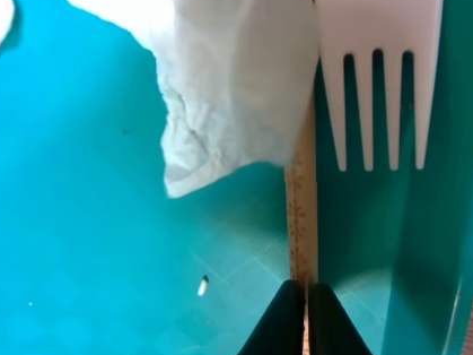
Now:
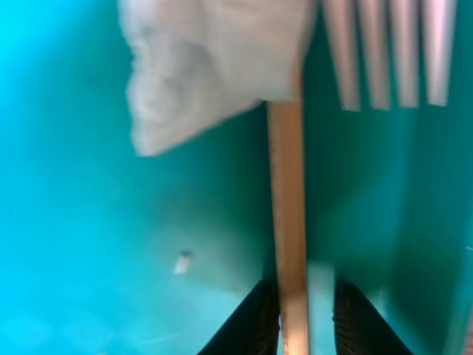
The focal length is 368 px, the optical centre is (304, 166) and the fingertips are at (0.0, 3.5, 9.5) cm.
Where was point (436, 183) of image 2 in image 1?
[430, 231]
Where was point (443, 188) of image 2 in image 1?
[437, 236]
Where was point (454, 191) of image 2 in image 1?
[447, 240]
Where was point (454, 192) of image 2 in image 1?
[447, 241]
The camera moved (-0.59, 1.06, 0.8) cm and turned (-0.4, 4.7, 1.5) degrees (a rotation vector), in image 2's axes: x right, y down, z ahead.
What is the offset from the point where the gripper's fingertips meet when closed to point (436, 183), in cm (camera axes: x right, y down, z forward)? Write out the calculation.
In image 1: (430, 231)
Lens distortion: small
Without the rotation = (430, 231) rotated by (0.4, -4.7, -1.5) degrees = (399, 224)
Shift in y = 224 - 183 = 41 px
Pixels from centre = 224 - 166 = 58 px
Depth = (focal length · move down - pixels from centre · move ahead) / shift = (368 · 1.06 - 58 · 0.8) / 41 = (390.08 - 46.4) / 41 = 343.68 / 41 = 8.4 cm
Right of the camera = (x - centre x) · depth / focal length = (436 - 304) · 8.4 / 368 = 3.0 cm
Down from the camera = (y - centre y) · depth / focal length = (183 - 166) · 8.4 / 368 = 0.4 cm
From the fingertips = (right, down, depth) - fingertips = (3.0, 0.4, 8.4) - (0.0, 3.5, 9.5) = (3.0, -3.1, -1.1) cm
If I closed now, would that point be between the fingertips? no
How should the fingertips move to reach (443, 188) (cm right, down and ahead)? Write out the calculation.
In image 1: (437, 236)
Lens distortion: small
Without the rotation = (437, 236) rotated by (0.4, -4.7, -1.5) degrees = (405, 229)
Shift in y = 229 - 188 = 41 px
Pixels from centre = 229 - 166 = 63 px
Depth = (focal length · move down - pixels from centre · move ahead) / shift = (368 · 1.06 - 63 · 0.8) / 41 = (390.08 - 50.4) / 41 = 339.68 / 41 = 8.3 cm
Right of the camera = (x - centre x) · depth / focal length = (443 - 304) · 8.3 / 368 = 3.1 cm
Down from the camera = (y - centre y) · depth / focal length = (188 - 166) · 8.3 / 368 = 0.5 cm
From the fingertips = (right, down, depth) - fingertips = (3.1, 0.5, 8.3) - (0.0, 3.5, 9.5) = (3.1, -3.0, -1.2) cm
If I closed now, would that point be between the fingertips? no
